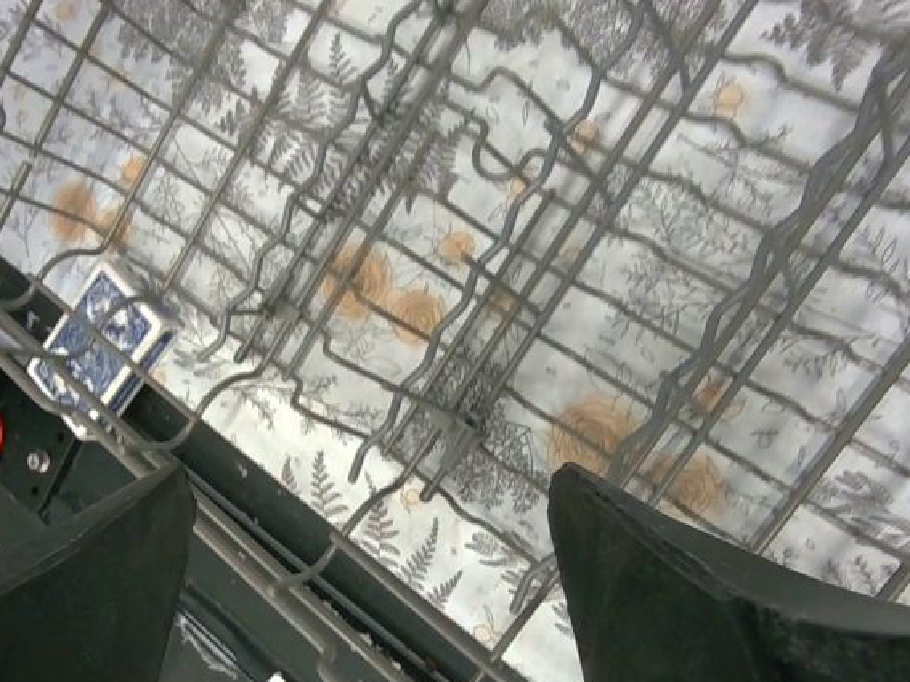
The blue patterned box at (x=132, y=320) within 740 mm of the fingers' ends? Yes
